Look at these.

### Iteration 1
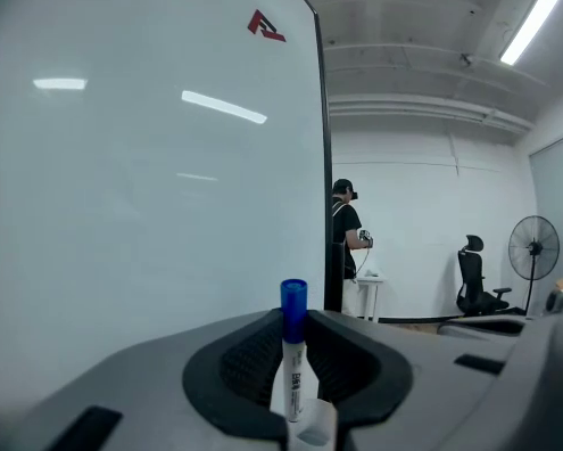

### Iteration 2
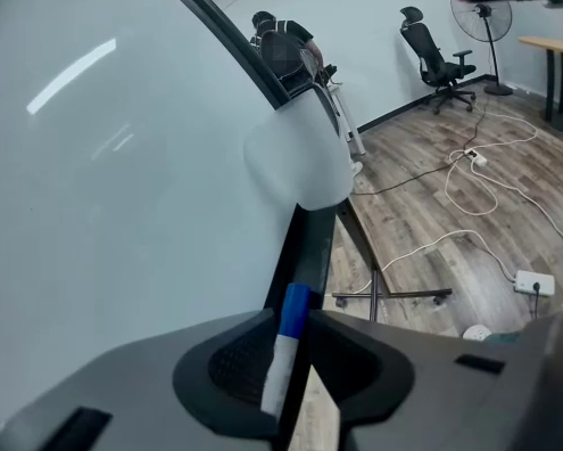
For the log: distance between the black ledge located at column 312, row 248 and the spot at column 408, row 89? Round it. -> 2.8 meters.
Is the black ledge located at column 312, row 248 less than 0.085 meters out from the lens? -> No.
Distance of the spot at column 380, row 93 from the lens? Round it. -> 1.7 meters.
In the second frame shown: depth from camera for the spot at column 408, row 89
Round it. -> 1.5 meters.
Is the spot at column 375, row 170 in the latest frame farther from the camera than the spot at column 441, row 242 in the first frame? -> No.
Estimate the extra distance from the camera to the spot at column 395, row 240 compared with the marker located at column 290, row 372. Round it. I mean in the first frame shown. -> 1.9 meters.
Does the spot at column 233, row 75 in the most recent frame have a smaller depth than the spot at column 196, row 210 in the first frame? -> No.
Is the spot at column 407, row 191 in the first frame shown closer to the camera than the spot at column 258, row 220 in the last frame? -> No.
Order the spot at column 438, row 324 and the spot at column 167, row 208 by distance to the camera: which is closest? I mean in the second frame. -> The spot at column 167, row 208.
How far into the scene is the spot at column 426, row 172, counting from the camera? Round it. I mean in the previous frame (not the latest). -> 1.9 meters.
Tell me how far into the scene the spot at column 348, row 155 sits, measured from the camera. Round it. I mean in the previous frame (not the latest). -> 2.3 meters.
